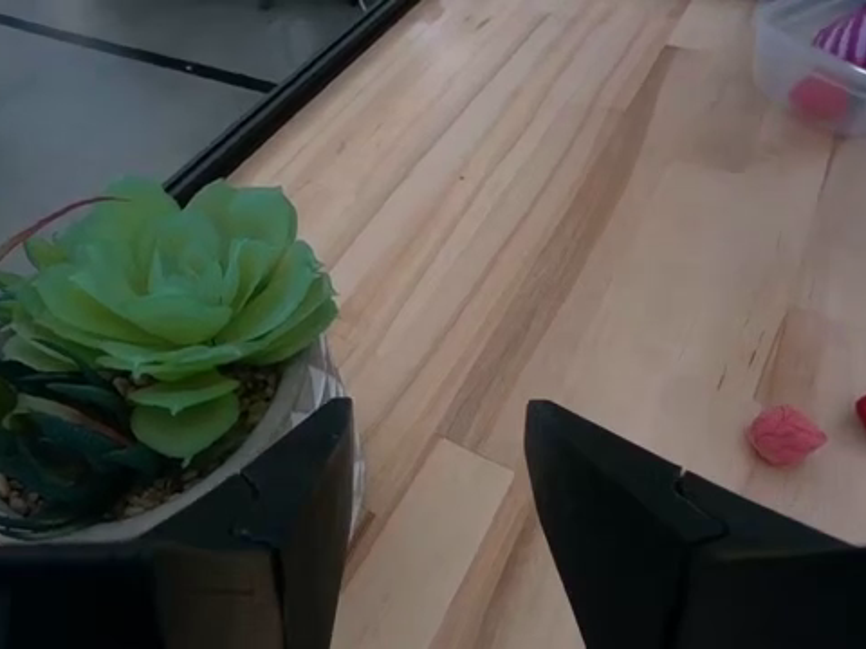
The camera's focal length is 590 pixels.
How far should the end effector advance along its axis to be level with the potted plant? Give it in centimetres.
3.9 cm.

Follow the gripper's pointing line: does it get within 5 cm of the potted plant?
No.

